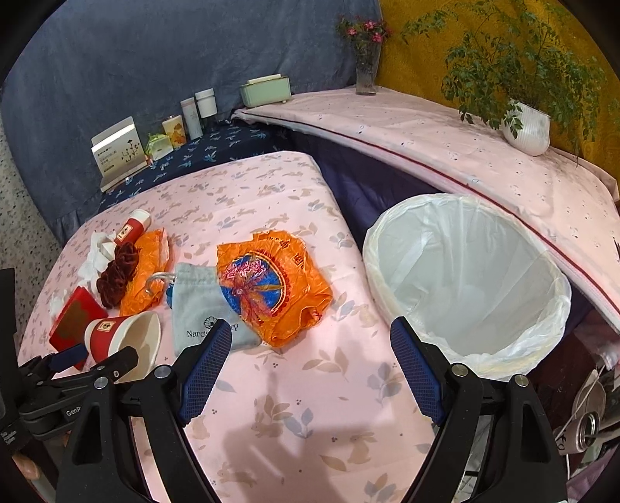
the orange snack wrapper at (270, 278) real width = 3.3 inches
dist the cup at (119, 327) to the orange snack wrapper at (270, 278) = 6.0 inches
